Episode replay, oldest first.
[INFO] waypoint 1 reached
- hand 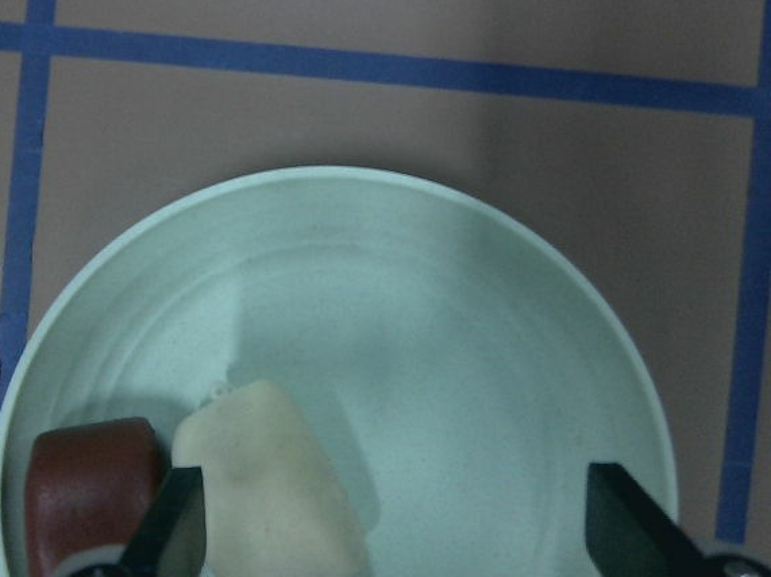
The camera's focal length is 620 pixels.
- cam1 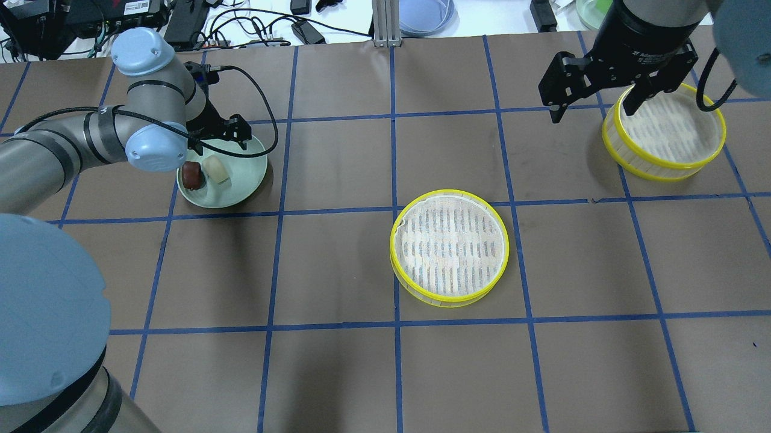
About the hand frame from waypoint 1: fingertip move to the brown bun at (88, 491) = Left: 8 cm, down: 1 cm, forward: 1 cm
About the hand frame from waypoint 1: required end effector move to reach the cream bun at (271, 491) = Left: 4 cm, down: 2 cm, forward: 4 cm
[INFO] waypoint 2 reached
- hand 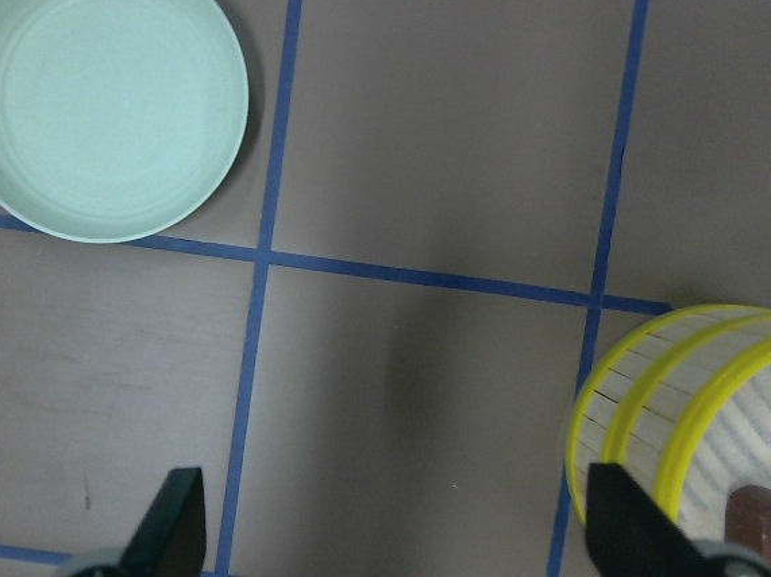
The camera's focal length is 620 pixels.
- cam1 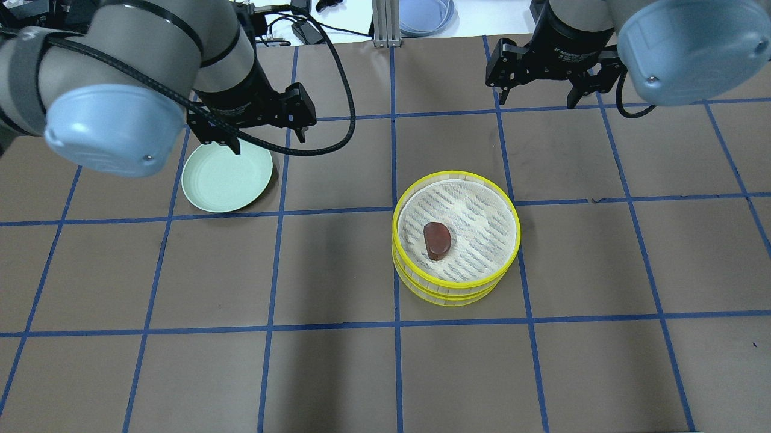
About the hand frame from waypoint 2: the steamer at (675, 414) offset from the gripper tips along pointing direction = 18 cm
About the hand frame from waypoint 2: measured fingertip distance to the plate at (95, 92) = 38 cm
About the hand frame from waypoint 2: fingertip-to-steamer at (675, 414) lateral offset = Right: 17 cm
